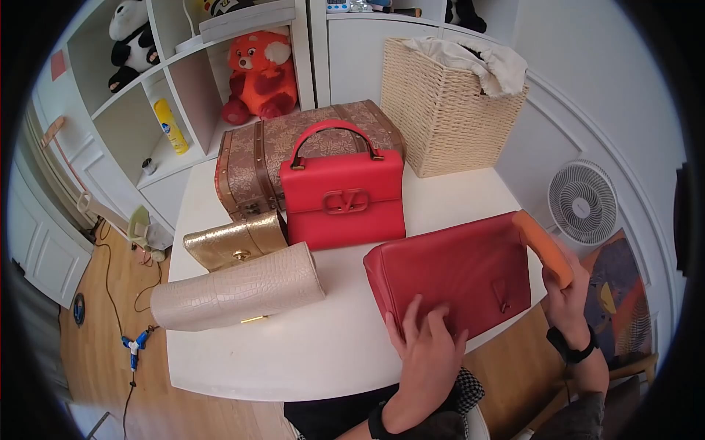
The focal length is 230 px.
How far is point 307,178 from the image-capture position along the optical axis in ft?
1.04

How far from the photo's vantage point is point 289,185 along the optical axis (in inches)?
12.59

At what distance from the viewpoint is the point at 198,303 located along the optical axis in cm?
19.9

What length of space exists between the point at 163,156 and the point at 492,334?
3.636ft

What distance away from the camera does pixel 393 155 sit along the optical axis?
330mm

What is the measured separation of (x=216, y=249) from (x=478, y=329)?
441 mm

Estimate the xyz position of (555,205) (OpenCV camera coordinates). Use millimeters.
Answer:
(832, -57, 621)

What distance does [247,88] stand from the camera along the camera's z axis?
578 millimetres

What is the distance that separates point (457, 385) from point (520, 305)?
0.30 meters

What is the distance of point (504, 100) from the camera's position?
0.37m

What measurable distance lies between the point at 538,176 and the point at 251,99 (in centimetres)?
210.6

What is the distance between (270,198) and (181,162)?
463 millimetres

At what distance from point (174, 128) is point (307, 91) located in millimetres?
467

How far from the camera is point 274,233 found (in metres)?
0.32

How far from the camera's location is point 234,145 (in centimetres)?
40.2

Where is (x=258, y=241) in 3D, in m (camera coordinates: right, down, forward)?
(-0.140, 0.033, 0.322)

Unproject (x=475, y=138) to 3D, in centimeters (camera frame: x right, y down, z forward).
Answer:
(30.3, -19.7, 45.7)

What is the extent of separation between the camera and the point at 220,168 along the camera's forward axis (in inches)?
14.24
